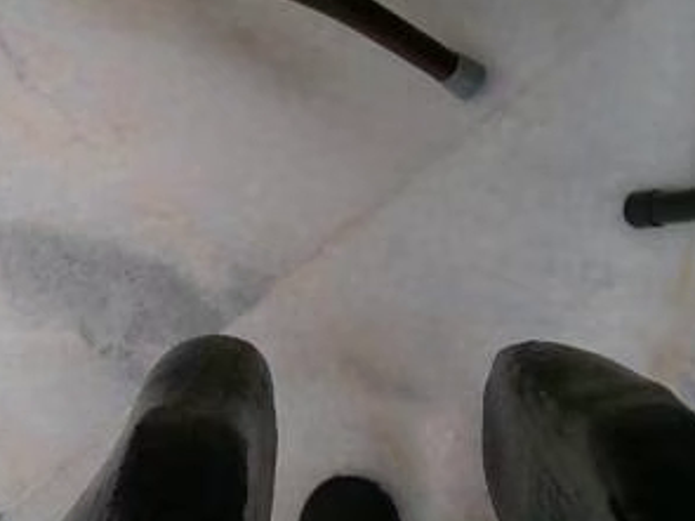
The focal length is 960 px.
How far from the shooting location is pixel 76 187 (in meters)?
0.68

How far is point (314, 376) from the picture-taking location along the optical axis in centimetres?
65.0

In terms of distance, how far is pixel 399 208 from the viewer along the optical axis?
0.67 metres

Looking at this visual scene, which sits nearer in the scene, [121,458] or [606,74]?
[121,458]

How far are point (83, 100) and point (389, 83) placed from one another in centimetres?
22.2

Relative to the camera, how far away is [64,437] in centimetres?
64.7

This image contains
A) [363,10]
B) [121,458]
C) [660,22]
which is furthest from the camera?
[660,22]

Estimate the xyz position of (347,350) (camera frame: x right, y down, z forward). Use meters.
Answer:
(-0.001, 0.062, 0.653)

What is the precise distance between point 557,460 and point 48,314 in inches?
24.63

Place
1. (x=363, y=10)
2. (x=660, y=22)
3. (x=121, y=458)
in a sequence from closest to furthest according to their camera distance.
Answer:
1. (x=121, y=458)
2. (x=363, y=10)
3. (x=660, y=22)

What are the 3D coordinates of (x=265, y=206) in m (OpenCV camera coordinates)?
(-0.059, -0.037, 0.670)

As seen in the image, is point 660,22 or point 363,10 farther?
point 660,22

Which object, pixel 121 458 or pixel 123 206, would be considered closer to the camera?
pixel 121 458

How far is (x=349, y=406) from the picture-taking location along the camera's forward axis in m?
0.65

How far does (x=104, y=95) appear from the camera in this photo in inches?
27.05

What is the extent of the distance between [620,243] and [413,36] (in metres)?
0.20

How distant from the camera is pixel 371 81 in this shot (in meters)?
0.68

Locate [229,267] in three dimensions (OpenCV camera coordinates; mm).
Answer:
(-83, 6, 663)

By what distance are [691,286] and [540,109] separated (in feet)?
0.51

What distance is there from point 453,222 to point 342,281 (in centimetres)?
8.5

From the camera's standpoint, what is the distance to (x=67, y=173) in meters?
0.68

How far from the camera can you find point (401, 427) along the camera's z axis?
2.111 feet

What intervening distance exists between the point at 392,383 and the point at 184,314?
5.94 inches
